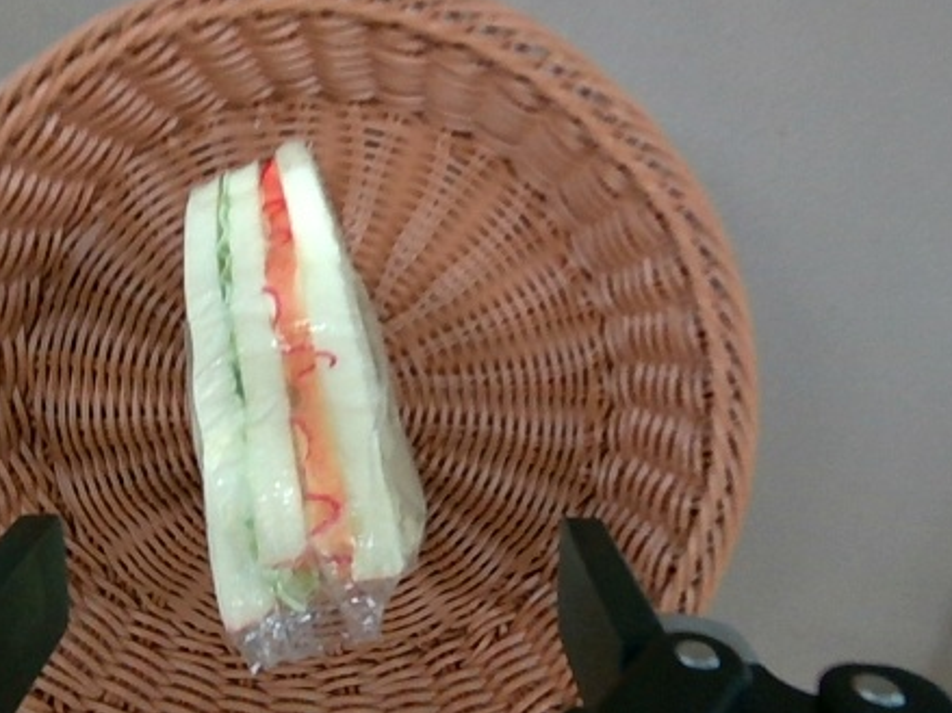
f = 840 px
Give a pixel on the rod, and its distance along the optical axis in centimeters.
not in frame
If I wanted my jaws lined up with the sandwich at (291, 406), how far would I slide sideways?
1.1 centimeters to the left
